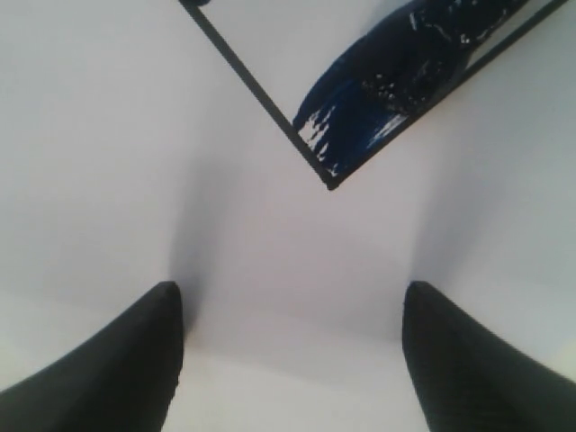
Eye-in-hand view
Prompt: What translation, sideways and vertical only, points the jaws at the drawn square at (387,90)? Give it in m. Digits only. Use signs: + is left and up.
Response: (-0.02, 0.06)

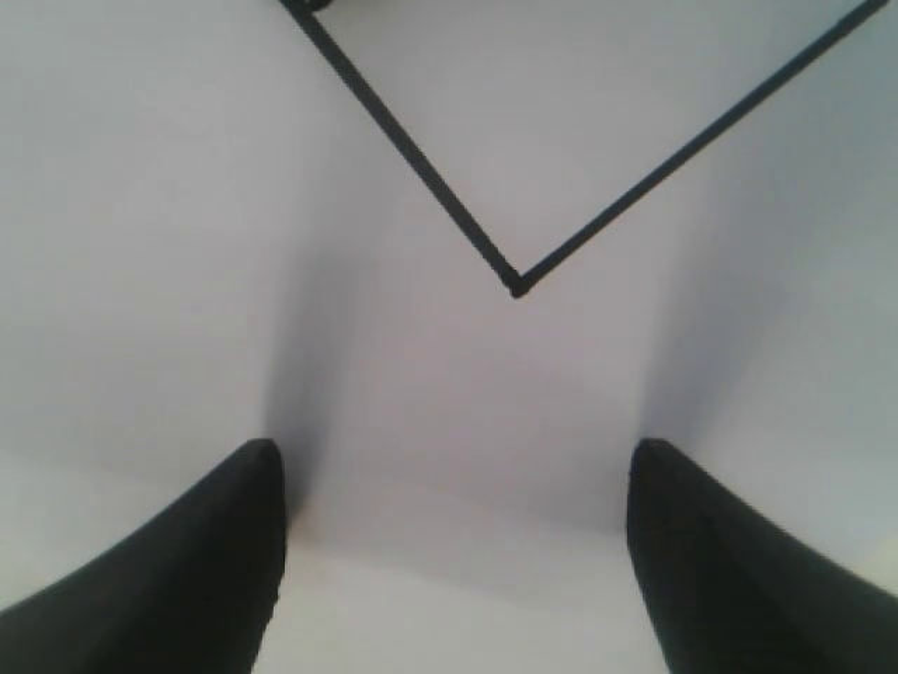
Prompt: What translation, sideways and vertical only, points the jaws at the drawn square at (563,114)? Give it in m. Digits only. Count left and up as positive.
Response: (-0.02, 0.06)

